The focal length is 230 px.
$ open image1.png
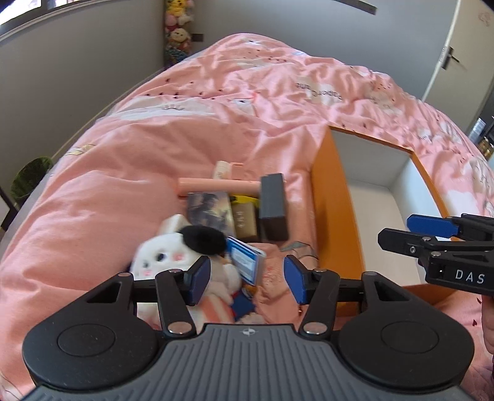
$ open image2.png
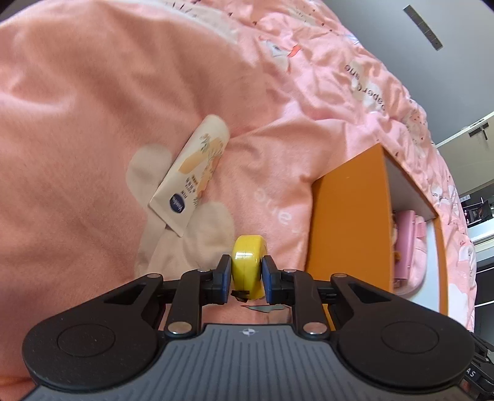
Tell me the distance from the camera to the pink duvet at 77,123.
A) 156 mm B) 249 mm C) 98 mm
C
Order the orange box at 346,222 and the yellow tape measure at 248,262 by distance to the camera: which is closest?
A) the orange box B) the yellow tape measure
B
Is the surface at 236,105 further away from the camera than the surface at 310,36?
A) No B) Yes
A
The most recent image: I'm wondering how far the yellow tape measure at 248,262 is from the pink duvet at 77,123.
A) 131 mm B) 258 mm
A
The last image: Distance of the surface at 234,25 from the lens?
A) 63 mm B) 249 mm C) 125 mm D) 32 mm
B
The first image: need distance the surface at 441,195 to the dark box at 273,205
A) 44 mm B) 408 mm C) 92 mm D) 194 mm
B
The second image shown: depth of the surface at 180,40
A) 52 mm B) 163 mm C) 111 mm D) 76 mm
B
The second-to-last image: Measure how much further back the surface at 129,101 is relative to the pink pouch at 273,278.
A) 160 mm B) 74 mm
A
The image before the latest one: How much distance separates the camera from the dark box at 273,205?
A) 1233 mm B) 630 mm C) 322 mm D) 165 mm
C
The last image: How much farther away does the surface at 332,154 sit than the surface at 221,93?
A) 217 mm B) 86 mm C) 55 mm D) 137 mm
B
